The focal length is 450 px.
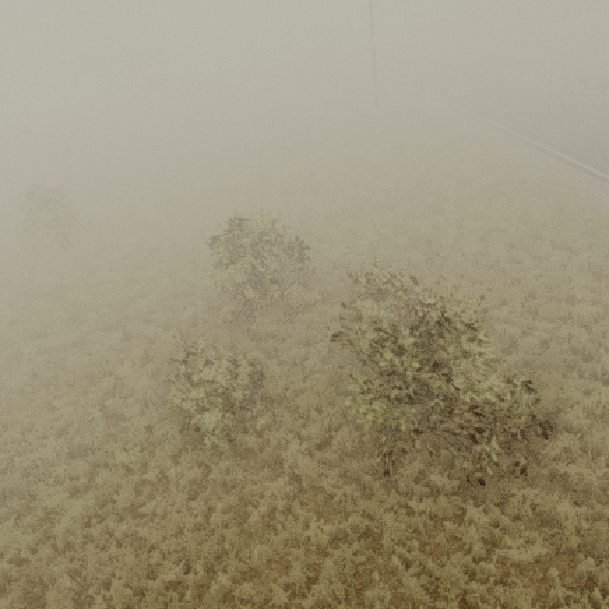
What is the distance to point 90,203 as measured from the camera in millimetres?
25262

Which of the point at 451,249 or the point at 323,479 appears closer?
the point at 323,479

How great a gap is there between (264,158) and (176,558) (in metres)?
24.0

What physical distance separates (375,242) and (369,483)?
380 inches

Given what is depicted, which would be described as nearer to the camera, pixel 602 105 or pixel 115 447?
pixel 115 447

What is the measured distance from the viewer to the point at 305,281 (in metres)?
14.1

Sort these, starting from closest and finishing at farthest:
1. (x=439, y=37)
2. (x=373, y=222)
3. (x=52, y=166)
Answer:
(x=373, y=222), (x=52, y=166), (x=439, y=37)

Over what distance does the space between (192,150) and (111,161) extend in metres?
6.94

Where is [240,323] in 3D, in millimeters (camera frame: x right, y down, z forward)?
(-1924, 527, 13260)

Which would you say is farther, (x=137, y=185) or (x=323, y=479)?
(x=137, y=185)

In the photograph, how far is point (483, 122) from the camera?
27364 millimetres

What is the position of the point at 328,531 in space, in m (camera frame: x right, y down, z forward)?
(0.40, 3.96, 8.13)

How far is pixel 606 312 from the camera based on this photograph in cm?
1202

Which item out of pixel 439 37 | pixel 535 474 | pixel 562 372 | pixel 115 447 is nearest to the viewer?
pixel 535 474

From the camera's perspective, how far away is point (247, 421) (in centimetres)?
1060

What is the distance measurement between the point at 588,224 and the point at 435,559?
12.7m

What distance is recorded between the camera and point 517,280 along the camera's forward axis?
1389 cm

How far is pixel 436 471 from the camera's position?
8726mm

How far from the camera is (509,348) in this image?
1148 centimetres

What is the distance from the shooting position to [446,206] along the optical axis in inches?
703

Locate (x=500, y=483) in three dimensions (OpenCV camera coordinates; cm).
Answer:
(335, 307, 809)
